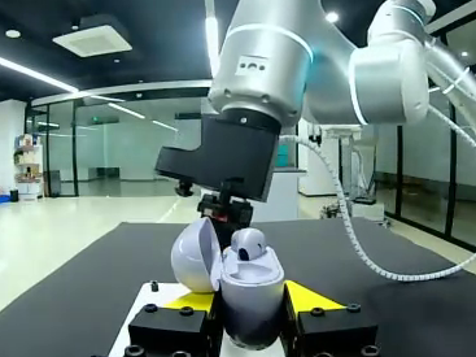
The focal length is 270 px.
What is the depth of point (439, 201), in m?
2.65
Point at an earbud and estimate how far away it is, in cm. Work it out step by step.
Location: (249, 240)
Edges: (231, 244), (266, 244)
Apparent span = 266 − 231 = 35 px
Real span ≈ 1.6 cm
Depth = focal length × real span / apparent span = 270 × 1.6 / 35 = 12.3 cm
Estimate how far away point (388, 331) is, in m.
0.23
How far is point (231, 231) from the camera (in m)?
0.24
